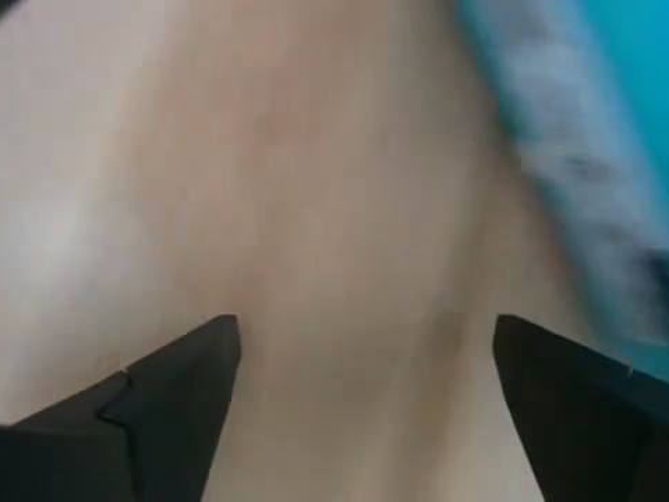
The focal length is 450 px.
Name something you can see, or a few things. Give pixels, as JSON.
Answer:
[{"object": "blue bottle", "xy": [627, 183]}]

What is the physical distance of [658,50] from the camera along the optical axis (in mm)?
86

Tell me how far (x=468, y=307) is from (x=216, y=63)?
94mm

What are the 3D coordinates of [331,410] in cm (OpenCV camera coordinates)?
(-0.1, 4.0, 11.4)

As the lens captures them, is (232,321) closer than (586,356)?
No

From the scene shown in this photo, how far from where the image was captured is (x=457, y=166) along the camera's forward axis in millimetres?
128

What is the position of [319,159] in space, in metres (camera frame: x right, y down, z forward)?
(-0.004, -0.024, 0.120)

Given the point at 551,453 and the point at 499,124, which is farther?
the point at 499,124

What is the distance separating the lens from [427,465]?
0.384 feet

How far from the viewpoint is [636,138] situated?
0.316 feet

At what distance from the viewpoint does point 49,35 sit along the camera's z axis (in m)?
0.11

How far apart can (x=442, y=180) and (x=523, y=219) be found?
0.086ft

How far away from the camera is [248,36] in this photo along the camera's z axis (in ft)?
0.39

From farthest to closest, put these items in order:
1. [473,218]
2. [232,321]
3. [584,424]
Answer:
[473,218] > [232,321] > [584,424]

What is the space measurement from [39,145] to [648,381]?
0.13 meters

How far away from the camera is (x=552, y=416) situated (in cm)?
8.3

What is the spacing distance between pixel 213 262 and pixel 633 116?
99 millimetres

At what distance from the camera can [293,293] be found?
115 millimetres
